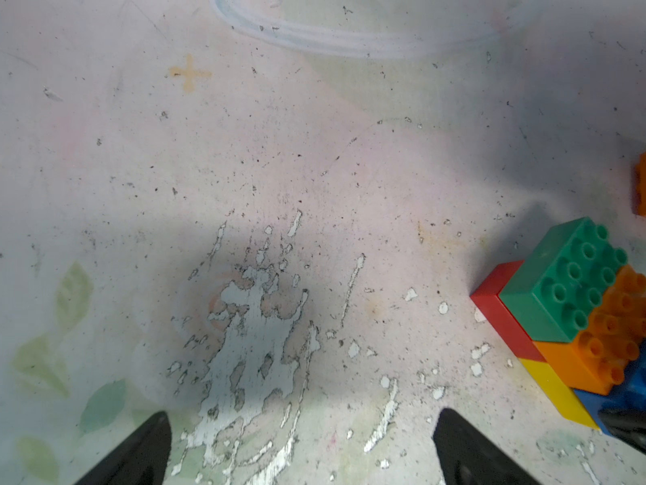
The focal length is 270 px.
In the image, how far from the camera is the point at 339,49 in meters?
0.191

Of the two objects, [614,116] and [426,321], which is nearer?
[426,321]

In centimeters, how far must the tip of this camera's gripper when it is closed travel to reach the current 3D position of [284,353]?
5.7

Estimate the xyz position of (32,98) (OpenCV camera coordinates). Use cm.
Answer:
(-15.8, -7.3, 14.1)

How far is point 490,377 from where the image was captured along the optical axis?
0.563 feet

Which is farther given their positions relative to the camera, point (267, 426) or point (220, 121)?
point (220, 121)

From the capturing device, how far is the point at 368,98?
18.9cm

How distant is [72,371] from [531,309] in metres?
0.233

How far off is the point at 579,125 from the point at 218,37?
26.8 cm

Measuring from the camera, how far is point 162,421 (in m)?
0.082

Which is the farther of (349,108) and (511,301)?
(349,108)

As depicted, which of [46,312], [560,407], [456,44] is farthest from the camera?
[456,44]

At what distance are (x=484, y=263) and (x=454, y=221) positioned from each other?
3.2 centimetres

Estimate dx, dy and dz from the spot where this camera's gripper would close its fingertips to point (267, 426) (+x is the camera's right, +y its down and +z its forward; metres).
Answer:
(-0.023, 0.035, 0.045)

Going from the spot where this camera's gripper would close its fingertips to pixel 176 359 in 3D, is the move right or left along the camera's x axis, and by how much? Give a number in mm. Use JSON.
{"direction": "left", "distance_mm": 70}

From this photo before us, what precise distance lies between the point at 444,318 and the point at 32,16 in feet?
0.953

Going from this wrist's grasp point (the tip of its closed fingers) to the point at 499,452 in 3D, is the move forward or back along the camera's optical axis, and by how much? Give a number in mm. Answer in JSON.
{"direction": "back", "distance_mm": 19}

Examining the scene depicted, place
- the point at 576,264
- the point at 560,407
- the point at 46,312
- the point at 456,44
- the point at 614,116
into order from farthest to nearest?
the point at 614,116 > the point at 456,44 > the point at 560,407 > the point at 576,264 > the point at 46,312

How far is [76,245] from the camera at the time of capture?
0.435 ft

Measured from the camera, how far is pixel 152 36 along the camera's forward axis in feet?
0.535

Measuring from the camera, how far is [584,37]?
0.247m

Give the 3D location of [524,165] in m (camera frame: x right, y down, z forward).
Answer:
(0.142, -0.051, 0.209)

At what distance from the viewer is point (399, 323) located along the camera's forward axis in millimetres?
165

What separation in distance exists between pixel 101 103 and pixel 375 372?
212mm

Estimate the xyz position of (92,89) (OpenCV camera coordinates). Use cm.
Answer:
(-13.1, -8.1, 14.9)

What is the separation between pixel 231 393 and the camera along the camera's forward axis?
0.446ft

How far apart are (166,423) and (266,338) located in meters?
0.066
